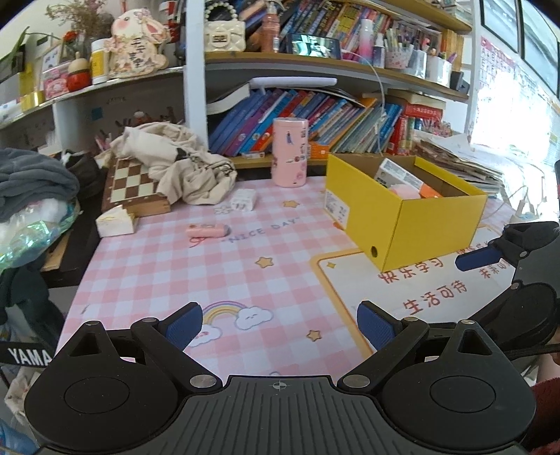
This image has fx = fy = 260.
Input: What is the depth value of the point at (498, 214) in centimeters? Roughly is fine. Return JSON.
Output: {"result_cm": 58}
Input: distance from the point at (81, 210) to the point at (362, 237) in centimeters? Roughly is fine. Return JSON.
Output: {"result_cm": 54}
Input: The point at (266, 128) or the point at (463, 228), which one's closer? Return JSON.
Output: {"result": "point at (463, 228)"}
